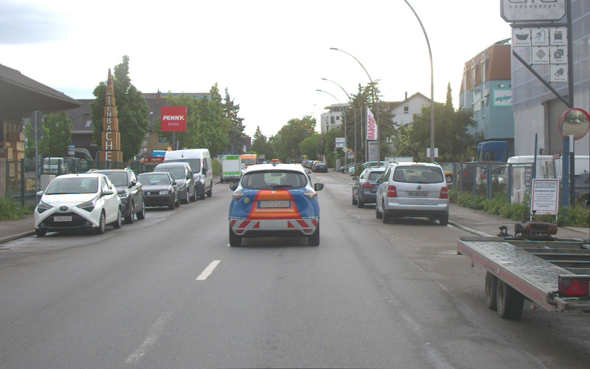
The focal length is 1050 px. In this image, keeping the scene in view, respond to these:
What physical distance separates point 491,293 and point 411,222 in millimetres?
15973

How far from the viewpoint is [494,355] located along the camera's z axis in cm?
857

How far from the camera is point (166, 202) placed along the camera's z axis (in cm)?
3879

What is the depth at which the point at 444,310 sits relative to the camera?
11157 mm

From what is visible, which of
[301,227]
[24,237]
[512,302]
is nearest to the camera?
[512,302]

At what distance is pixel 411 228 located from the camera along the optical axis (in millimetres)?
25481

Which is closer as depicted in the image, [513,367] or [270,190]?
[513,367]

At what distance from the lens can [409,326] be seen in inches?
394

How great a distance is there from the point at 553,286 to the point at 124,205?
63.0ft

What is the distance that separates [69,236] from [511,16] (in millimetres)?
11928

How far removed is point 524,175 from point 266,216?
43.9 feet

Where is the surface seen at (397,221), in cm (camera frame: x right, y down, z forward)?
(276, 108, 2781)

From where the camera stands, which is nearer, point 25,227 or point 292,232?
point 292,232

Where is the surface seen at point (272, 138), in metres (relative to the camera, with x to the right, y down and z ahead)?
(-0.37, -0.76, 18.94)

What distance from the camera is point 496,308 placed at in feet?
36.4

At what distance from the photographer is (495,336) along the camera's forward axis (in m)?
9.71

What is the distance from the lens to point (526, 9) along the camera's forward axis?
84.7 ft

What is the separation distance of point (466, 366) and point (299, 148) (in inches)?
431

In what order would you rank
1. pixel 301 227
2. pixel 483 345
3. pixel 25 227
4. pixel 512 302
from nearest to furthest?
pixel 483 345 < pixel 512 302 < pixel 301 227 < pixel 25 227

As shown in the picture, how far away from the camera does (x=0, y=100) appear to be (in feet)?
183

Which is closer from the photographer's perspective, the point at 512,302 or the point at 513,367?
the point at 513,367

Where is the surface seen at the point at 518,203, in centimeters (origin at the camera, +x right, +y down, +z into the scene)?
(643, 64, 3007)

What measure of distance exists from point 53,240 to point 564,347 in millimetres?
16097
